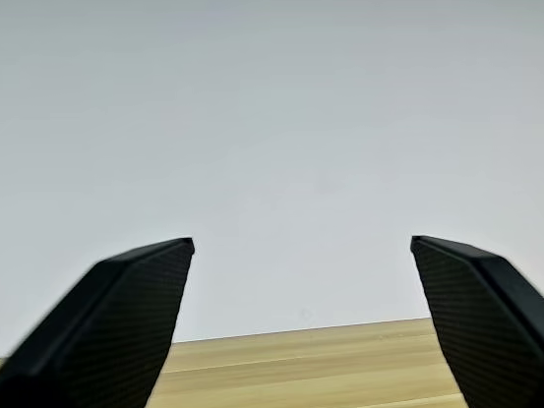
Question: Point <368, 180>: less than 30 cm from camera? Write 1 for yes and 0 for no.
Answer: 0

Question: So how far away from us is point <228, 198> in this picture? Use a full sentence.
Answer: In camera coordinates, point <228, 198> has a depth of 65.6 cm.

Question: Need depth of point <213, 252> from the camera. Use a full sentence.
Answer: Point <213, 252> sits 65.3 cm from the camera.

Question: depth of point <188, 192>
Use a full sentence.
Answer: The estimated depth of point <188, 192> from the camera is 65.5 cm.

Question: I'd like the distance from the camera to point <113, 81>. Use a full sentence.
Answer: The camera is separated from point <113, 81> by 65.4 cm.

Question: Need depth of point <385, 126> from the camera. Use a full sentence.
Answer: From the viewpoint of this photo, point <385, 126> is 66.7 cm away.

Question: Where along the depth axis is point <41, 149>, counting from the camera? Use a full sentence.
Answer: Looking through the camera, point <41, 149> is about 64.3 cm away.

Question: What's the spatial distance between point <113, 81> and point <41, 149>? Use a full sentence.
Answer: As the crow flies, point <113, 81> to point <41, 149> is 20.8 cm.

